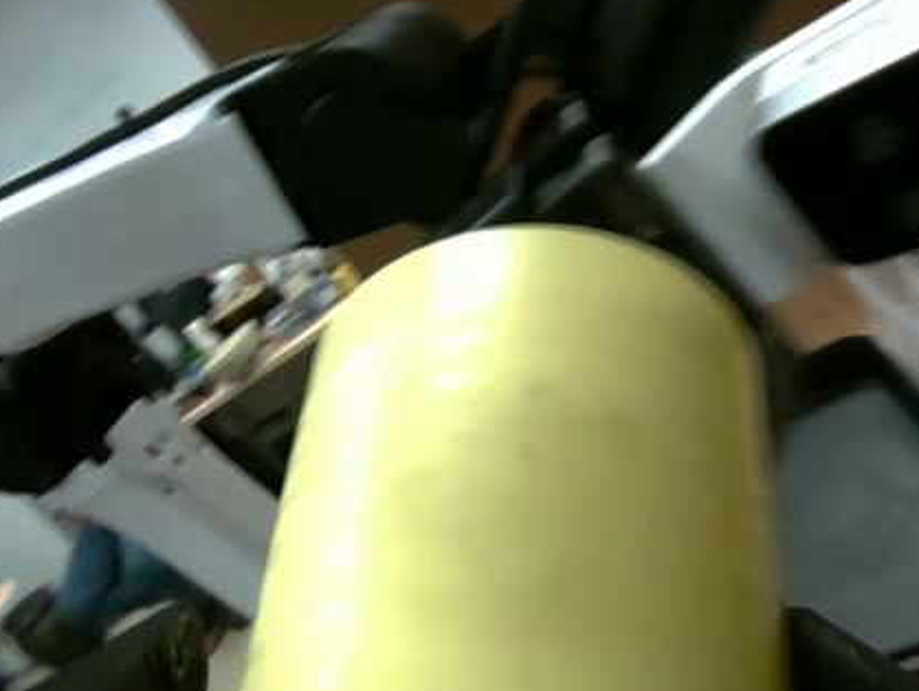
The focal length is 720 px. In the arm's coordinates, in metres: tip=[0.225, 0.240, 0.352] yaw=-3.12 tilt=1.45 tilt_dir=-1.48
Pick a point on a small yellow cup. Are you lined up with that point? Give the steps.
Small yellow cup: pixel (517, 491)
Going straight down, the gripper lands at: (486, 640)
Gap right in the picture ≈ 0.017 m
Gap up in the picture ≈ 0.001 m
Picture right, in the arm's axes = (cos(yaw), sin(yaw)) = (cos(-3.12), sin(-3.12)) = (-1.000, -0.022)
Picture up, in the arm's axes = (-sin(yaw), cos(yaw)) = (0.022, -1.000)
Move = gap right · picture right + gap up · picture up = 0.017 · (-1.000, -0.022) + 0.001 · (0.022, -1.000) = (-0.017, -0.001) m
New position = tip + move = (0.225, 0.240) + (-0.017, -0.001) = (0.208, 0.239) m
Length of the move = √((-0.017)² + (-0.001)²) = 0.017 m
Lined up (within 0.02 m)? 0.017 < 0.02, so yes
